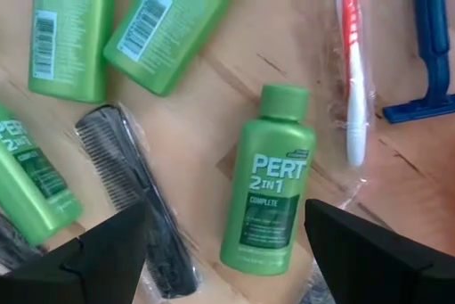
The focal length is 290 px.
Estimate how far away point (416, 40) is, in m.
0.142
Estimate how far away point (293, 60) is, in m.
0.151
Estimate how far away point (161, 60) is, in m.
0.136
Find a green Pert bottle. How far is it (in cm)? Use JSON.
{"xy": [264, 182], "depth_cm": 14.1}
